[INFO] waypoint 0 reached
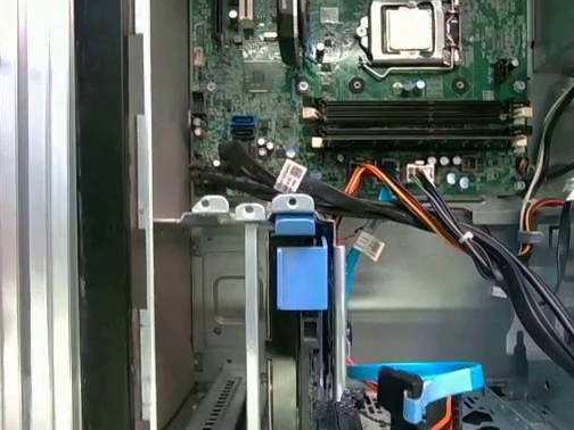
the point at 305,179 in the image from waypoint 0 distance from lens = 258 millimetres
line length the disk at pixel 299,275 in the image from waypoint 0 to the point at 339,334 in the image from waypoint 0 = 34 millimetres
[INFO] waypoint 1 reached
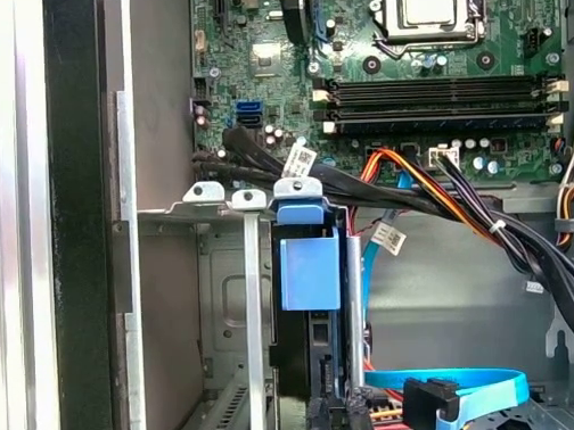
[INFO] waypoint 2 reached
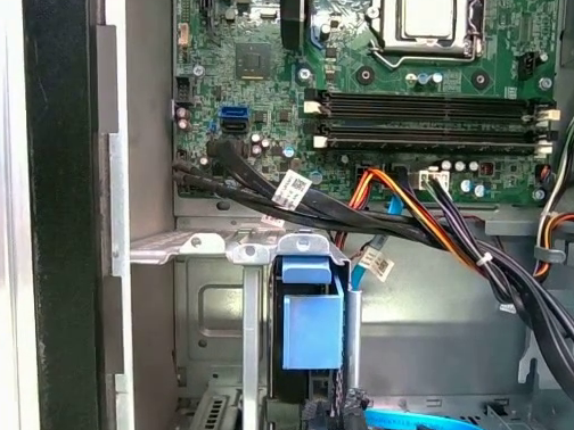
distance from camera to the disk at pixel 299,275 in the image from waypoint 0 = 186 millimetres
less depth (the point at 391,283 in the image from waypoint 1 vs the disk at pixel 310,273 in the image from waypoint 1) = the disk at pixel 310,273 in the image from waypoint 1
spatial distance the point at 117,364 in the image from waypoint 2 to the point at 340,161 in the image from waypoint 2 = 189 millimetres
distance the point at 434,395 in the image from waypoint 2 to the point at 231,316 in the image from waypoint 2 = 159 millimetres
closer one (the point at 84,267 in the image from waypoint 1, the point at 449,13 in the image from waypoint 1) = the point at 84,267 in the image from waypoint 1
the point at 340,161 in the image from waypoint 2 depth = 289 millimetres
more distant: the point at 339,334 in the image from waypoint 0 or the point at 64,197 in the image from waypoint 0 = the point at 64,197 in the image from waypoint 0
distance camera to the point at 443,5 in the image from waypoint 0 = 327 millimetres
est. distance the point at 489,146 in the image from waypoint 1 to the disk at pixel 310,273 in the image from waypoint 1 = 189 millimetres
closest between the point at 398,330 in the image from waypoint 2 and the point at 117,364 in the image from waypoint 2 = the point at 117,364 in the image from waypoint 2
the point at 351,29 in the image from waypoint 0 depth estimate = 330 millimetres
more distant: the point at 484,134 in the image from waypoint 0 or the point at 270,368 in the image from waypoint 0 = the point at 484,134 in the image from waypoint 0
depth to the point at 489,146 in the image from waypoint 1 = 290 millimetres
